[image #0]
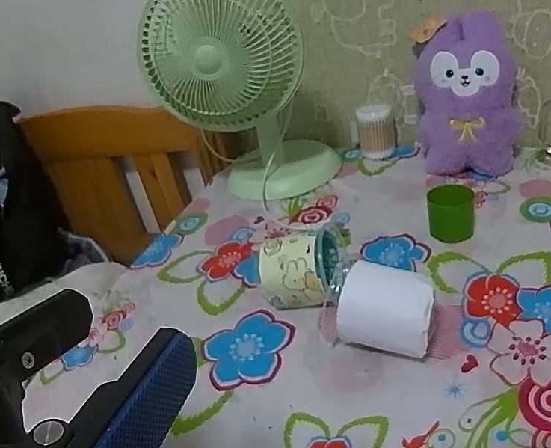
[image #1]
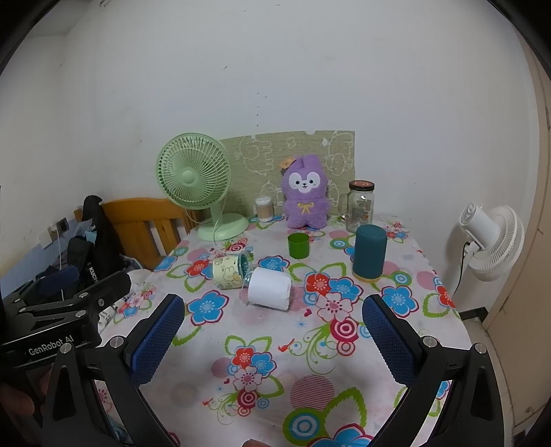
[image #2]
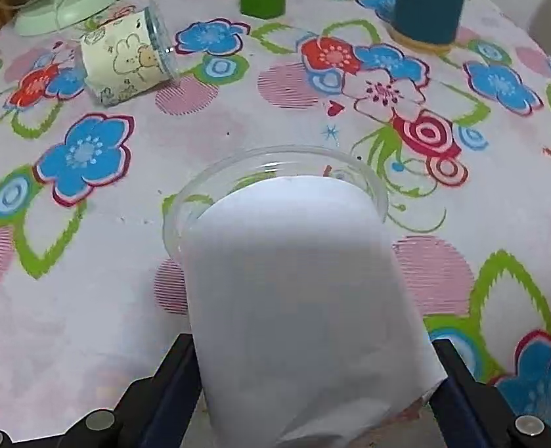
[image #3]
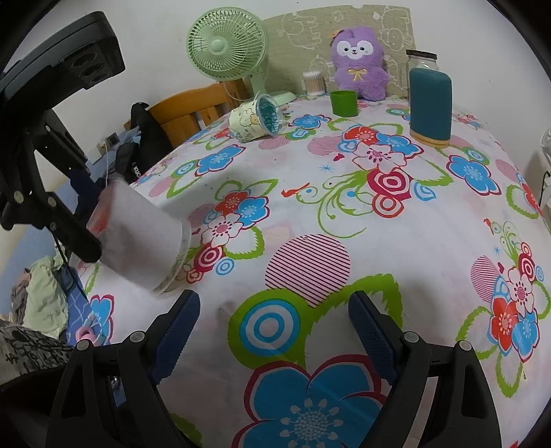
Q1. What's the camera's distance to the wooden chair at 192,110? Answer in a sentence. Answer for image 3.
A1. Along the camera's viewing axis, the wooden chair at 192,110 is 28.8 inches out.

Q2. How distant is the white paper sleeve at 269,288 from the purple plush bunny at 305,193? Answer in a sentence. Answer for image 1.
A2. The direct distance between the purple plush bunny at 305,193 and the white paper sleeve at 269,288 works out to 13.3 inches.

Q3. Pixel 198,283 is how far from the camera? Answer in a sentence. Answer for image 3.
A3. The distance between the lens and pixel 198,283 is 6.2 inches.

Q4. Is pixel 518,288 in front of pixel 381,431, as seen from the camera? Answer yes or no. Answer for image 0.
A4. No

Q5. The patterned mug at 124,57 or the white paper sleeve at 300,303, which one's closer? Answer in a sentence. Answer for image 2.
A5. Of the white paper sleeve at 300,303 and the patterned mug at 124,57, the camera is closer to the white paper sleeve.

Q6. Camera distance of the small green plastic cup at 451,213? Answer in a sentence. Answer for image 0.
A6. The camera is separated from the small green plastic cup at 451,213 by 17.3 inches.

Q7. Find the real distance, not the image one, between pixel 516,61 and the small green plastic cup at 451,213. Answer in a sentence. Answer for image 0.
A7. Measured in 3D, the distance from pixel 516,61 to the small green plastic cup at 451,213 is 11.7 inches.

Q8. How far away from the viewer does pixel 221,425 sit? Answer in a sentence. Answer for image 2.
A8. The distance from the camera to pixel 221,425 is 3.8 inches.

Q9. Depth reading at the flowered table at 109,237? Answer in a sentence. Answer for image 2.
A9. The estimated depth of the flowered table at 109,237 from the camera is 9.3 inches.

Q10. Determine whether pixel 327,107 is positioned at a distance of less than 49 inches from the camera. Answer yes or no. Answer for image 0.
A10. Yes

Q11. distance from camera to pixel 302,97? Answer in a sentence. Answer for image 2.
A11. Pixel 302,97 lies at roughly 12.0 inches from the camera.

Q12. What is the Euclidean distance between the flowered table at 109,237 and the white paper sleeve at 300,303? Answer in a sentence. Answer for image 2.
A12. The distance from the flowered table at 109,237 to the white paper sleeve at 300,303 is 6.9 inches.

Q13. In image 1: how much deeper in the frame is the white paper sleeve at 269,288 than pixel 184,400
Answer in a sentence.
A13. Taking pixel 184,400 as the reference, the white paper sleeve at 269,288 is farther away by 5.1 inches.

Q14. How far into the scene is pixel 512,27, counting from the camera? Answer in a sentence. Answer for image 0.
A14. Looking through the camera, pixel 512,27 is about 21.0 inches away.

